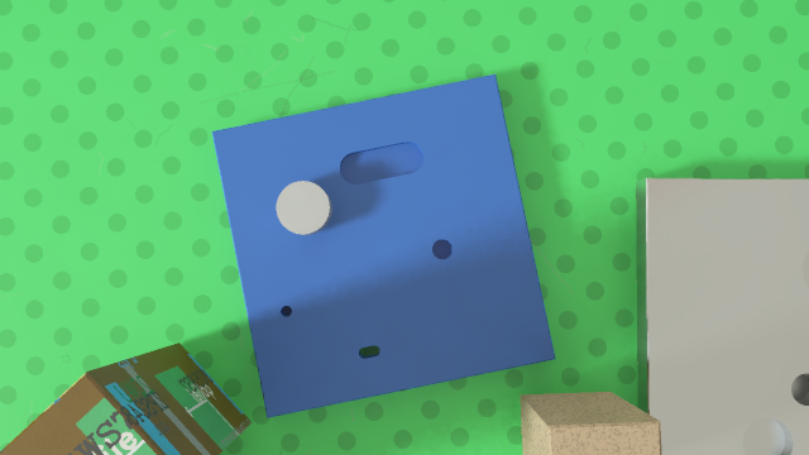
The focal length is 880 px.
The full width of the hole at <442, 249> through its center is 0.7 centimeters.
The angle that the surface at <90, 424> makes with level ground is 0°.
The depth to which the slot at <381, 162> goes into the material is 0.4 centimeters.
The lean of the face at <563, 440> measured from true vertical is 90°.
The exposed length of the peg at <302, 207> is 1.0 centimeters.
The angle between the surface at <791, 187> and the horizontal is 0°.
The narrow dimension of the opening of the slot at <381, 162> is 1.2 centimeters.
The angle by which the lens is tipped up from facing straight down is 3°.
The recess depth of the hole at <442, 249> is 0.6 centimeters.
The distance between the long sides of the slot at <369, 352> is 0.4 centimeters.
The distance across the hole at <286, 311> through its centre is 0.4 centimeters.
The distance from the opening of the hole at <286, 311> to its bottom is 0.8 centimeters.
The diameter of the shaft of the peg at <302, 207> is 1.9 centimeters.
